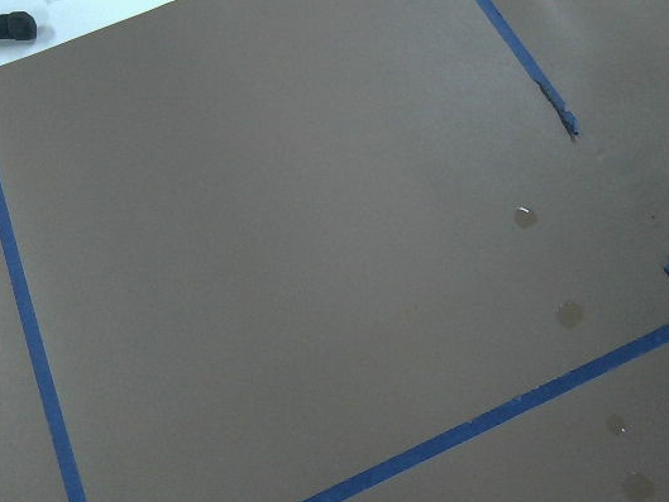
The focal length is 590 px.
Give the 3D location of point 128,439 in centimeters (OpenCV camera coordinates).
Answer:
(-12.9, 11.8, 36.5)

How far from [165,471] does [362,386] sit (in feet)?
0.43

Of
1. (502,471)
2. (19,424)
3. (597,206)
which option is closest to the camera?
(502,471)

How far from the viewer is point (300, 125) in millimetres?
442

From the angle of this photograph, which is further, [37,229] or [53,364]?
[37,229]

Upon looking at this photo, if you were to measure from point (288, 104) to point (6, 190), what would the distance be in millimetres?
218

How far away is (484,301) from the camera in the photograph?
1.261 feet

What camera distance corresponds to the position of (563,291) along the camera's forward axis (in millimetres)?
384

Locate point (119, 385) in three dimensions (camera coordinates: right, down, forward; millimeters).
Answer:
(-138, 86, 379)

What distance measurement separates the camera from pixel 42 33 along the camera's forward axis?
61.4 centimetres

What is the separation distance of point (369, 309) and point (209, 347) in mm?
108

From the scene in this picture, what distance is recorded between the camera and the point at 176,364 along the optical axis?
381mm

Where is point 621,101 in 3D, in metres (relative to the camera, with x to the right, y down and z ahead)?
(0.212, -0.110, 0.433)

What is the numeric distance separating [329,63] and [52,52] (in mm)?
225

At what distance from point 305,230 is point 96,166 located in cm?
16.6

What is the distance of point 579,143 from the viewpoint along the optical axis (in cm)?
42.3

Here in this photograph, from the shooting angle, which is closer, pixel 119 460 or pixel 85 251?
pixel 119 460

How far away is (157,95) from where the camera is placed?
460 mm

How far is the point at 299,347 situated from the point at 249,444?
67 millimetres

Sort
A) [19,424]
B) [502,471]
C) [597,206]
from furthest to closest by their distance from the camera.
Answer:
[597,206], [19,424], [502,471]

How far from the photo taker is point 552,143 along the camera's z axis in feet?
1.39

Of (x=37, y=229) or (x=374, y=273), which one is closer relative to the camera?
(x=374, y=273)

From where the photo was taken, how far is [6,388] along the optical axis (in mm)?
382
